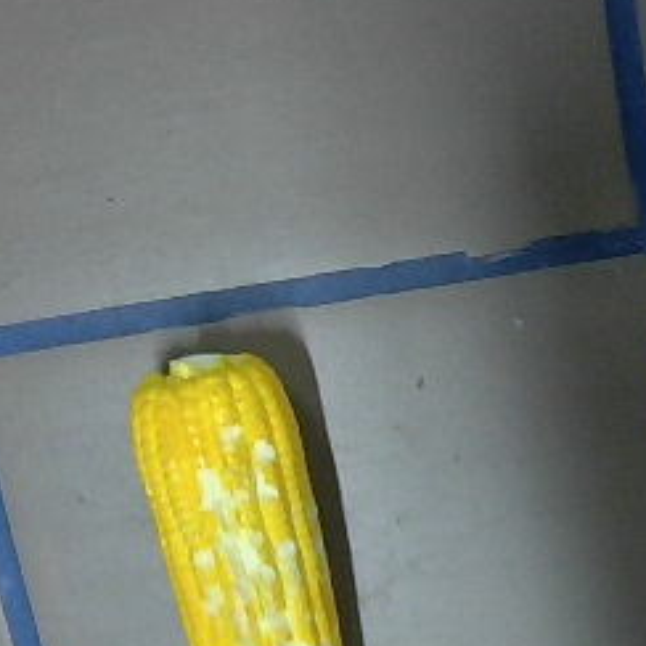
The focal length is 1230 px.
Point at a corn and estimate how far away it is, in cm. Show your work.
Pixel: (218, 451)
Opposite edges: (187, 632), (331, 596)
Size in pixels = √((331 - 187)² + (632 - 596)²) = 148 px
Real size ≈ 4.6 cm
Depth = focal length × real size / size in pixels = 1230 × 4.6 / 148 = 38.2 cm
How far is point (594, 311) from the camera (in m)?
0.41
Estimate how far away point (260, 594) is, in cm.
37.9
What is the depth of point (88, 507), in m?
0.42
